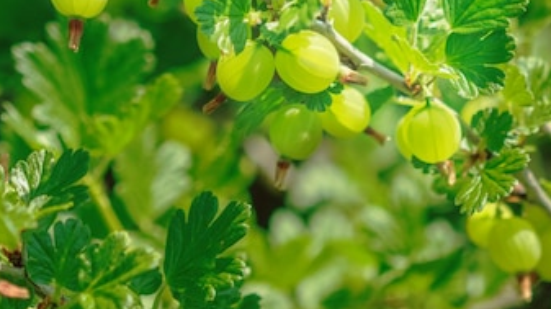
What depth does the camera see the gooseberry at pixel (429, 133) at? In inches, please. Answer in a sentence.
From the lens, the gooseberry at pixel (429, 133) is about 13.8 inches away.
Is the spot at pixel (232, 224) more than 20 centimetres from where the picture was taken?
yep
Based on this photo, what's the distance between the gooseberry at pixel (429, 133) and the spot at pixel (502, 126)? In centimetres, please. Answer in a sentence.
The 3D distance between the gooseberry at pixel (429, 133) and the spot at pixel (502, 126) comes to 1.9 centimetres.
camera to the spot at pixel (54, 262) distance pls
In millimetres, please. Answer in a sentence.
The distance from the camera to the spot at pixel (54, 262) is 347 millimetres.
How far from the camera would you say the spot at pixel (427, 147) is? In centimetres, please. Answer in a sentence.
The spot at pixel (427, 147) appears at a camera distance of 35.0 centimetres.
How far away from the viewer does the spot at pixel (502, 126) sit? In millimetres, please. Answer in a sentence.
The spot at pixel (502, 126) sits 359 millimetres from the camera.
